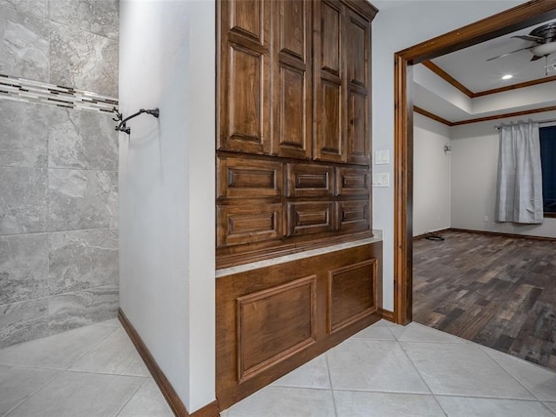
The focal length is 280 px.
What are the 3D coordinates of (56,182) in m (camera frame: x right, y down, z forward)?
(-1.59, -0.19, 1.96)

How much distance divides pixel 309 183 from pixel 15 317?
2.15 m

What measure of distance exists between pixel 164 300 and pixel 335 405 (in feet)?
3.17

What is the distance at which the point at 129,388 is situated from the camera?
143cm

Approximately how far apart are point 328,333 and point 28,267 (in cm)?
207

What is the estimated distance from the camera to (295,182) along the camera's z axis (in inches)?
66.8

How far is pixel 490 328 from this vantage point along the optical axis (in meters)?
2.18

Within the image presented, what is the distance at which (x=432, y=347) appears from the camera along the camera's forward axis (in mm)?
1892

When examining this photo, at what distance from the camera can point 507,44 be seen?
3.76 meters

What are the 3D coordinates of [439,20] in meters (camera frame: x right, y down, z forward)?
(1.11, -1.30, 1.98)

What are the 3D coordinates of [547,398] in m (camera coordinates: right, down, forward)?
(1.32, 0.94, 1.43)

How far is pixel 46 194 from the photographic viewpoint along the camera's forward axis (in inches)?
75.9

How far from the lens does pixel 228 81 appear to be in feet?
4.38

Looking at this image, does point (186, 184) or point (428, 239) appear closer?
point (186, 184)

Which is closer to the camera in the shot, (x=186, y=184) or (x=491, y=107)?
(x=186, y=184)

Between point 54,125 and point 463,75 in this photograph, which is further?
point 463,75

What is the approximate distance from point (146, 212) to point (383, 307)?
6.27 feet

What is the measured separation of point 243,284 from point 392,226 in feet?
4.52

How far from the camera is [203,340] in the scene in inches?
47.1

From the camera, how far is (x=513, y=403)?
4.55 feet

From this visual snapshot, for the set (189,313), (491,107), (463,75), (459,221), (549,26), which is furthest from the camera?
(459,221)

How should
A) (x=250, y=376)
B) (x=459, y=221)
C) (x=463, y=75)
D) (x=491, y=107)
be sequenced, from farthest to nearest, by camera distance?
(x=459, y=221) → (x=491, y=107) → (x=463, y=75) → (x=250, y=376)

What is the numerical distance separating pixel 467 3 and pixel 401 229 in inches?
60.5
